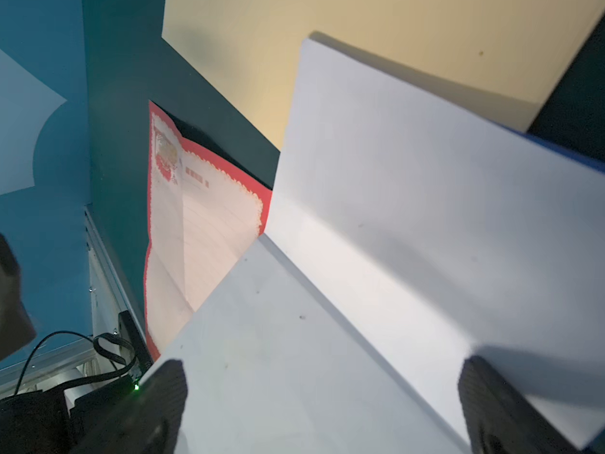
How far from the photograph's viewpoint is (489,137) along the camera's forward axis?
0.263 ft

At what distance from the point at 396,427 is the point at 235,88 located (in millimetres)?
152

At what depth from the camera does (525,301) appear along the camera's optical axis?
0.273 feet

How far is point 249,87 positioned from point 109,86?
262 millimetres

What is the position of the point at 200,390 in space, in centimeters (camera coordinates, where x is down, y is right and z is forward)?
(7.6, -5.1, 17.5)

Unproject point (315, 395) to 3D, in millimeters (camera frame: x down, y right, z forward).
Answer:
(64, 6, 141)

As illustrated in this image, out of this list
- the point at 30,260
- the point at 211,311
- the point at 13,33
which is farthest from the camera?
the point at 30,260

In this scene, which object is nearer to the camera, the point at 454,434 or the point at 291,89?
the point at 454,434

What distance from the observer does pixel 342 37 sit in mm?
105

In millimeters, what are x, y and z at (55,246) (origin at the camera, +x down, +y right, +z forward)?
(25, -388, 531)

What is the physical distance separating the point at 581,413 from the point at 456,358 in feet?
0.098

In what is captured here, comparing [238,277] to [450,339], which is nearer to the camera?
[450,339]

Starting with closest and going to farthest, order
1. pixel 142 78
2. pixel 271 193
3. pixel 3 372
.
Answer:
1. pixel 271 193
2. pixel 142 78
3. pixel 3 372

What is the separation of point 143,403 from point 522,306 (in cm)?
9.8

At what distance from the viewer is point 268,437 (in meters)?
0.151

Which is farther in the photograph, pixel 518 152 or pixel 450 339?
pixel 450 339

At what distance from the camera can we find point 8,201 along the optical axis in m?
0.456

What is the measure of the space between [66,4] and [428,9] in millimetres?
452

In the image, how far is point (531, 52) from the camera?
0.070m

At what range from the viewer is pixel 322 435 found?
0.452 feet

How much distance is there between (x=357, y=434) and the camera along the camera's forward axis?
12.9 centimetres

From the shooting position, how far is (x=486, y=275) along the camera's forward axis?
0.292 feet

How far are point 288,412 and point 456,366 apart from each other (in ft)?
0.255
